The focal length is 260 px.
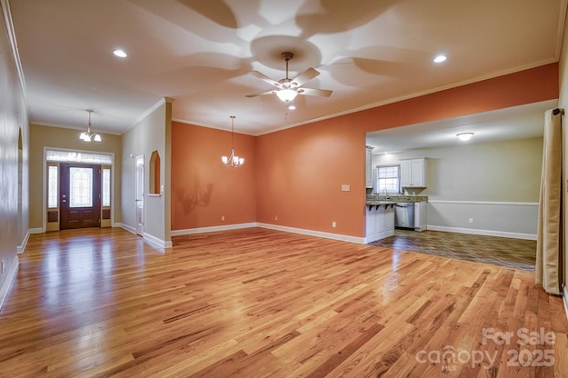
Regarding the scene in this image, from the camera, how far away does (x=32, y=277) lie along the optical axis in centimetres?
351

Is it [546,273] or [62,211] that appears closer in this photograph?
[546,273]

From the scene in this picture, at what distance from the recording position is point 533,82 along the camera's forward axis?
367 cm

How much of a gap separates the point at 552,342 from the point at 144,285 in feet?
13.1

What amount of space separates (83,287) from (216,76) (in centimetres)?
340

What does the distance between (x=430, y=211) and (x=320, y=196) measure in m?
4.05

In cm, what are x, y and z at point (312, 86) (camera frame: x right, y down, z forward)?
(49, -177, 455)

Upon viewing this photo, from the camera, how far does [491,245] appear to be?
18.5 ft

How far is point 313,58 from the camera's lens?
356 centimetres

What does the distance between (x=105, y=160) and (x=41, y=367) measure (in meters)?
7.98

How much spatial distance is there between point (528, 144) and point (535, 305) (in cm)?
590

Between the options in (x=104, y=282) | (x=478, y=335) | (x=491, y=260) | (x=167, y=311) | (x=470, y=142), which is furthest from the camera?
(x=470, y=142)

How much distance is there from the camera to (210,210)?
7.45 meters

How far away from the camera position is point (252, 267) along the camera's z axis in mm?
4011

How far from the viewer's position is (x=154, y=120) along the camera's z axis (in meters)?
5.80

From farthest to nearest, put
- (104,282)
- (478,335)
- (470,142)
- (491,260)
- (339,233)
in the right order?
(470,142) → (339,233) → (491,260) → (104,282) → (478,335)

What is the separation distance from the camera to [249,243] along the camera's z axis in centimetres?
588

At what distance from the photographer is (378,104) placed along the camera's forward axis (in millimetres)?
5393

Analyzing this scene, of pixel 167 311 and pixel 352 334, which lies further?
pixel 167 311

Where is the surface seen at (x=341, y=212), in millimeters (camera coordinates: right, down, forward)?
(1338, 541, 6131)

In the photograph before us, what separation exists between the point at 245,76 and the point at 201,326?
3506mm

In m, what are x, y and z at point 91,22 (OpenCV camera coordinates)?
(-2.06, -1.78, 2.82)

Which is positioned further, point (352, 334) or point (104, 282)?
point (104, 282)
